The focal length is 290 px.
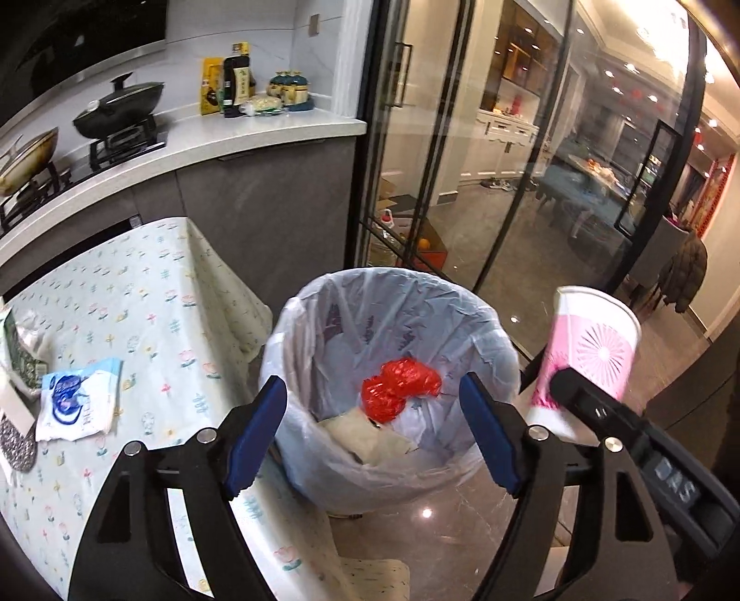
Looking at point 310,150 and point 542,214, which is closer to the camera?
point 542,214

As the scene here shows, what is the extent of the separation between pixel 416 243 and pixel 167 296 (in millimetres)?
680

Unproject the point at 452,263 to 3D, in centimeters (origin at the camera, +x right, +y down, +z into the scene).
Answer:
(21.6, -9.8, 73.3)

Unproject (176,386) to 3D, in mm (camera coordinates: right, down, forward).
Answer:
(-177, 78, 206)

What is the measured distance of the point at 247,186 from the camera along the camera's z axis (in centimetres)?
65.0

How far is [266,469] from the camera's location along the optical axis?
8.07 inches

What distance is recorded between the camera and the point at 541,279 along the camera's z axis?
53.1 cm

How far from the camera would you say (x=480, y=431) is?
0.089m

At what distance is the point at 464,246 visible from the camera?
0.677 metres

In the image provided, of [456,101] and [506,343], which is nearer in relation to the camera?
[506,343]

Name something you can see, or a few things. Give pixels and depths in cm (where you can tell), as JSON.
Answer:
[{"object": "green-printed packet", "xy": [21, 356]}, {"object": "desk", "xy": [153, 296], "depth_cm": 27.0}, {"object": "kitchen counter", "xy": [208, 139], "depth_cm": 52.4}, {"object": "red plastic bag", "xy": [399, 389], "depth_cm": 40.5}, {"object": "black lidded wok", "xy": [120, 109]}, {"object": "trash bin", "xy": [490, 333], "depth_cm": 30.4}]

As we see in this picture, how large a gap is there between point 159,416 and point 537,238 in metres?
0.656

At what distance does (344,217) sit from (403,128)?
36.4 centimetres

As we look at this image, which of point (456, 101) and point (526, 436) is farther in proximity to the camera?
point (456, 101)

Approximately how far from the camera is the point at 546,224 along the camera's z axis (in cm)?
47.2

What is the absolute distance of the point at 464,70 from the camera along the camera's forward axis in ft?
1.460

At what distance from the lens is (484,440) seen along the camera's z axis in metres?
0.086

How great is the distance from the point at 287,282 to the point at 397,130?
24.52 inches
